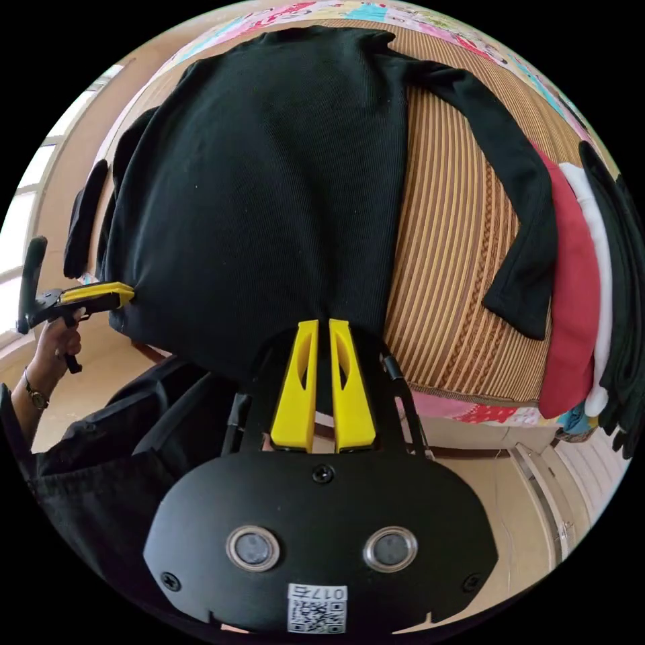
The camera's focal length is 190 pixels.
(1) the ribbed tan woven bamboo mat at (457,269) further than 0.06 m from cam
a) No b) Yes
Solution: b
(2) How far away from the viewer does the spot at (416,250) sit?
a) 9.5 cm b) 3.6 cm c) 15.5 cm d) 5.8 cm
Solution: c
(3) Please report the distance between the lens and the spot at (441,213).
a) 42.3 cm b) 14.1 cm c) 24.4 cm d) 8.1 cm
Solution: b
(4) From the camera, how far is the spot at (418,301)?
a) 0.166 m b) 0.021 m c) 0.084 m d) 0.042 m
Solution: a
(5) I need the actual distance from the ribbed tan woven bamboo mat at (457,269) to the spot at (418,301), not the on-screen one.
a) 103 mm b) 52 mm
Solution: b
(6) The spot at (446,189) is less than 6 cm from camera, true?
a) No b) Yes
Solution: a
